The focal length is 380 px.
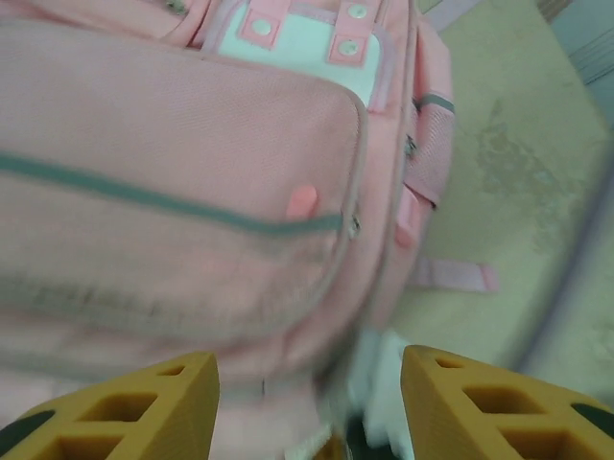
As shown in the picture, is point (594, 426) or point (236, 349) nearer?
point (594, 426)

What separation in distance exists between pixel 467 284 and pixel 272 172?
233mm

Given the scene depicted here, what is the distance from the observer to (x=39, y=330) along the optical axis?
17.4cm

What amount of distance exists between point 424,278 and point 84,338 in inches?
10.31

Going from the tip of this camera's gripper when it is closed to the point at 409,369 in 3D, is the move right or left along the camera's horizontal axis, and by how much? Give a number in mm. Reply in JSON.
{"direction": "right", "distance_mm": 24}

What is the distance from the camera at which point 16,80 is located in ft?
0.65

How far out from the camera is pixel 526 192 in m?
0.39

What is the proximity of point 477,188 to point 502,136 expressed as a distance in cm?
7.6

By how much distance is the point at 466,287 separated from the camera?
344mm

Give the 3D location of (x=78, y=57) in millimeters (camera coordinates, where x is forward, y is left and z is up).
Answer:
(210, 128, 96)

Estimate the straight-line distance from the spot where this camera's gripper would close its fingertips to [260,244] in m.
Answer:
0.11

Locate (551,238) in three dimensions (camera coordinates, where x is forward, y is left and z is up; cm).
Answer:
(39.2, -26.3, -1.1)

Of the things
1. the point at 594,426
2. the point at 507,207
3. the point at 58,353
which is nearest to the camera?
the point at 594,426

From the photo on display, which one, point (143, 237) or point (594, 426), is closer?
point (594, 426)

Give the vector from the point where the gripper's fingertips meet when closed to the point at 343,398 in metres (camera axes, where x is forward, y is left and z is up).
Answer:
(0.054, -0.015, -0.034)

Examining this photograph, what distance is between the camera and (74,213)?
0.19 m

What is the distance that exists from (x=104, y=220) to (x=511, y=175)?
1.261ft

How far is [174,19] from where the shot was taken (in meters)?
0.24

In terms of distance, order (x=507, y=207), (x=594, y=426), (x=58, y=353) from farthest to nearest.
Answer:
(x=507, y=207)
(x=58, y=353)
(x=594, y=426)

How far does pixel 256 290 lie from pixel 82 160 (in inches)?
4.50

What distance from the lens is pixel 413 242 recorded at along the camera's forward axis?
0.26m

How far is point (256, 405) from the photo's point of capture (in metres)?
0.20

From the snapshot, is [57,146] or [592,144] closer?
[57,146]

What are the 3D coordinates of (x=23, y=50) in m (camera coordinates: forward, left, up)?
(0.201, 0.152, 0.097)

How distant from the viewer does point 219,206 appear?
20.3 centimetres

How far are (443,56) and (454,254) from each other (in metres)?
0.18

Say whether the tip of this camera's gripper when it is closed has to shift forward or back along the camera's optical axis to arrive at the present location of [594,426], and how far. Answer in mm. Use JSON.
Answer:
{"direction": "back", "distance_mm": 37}
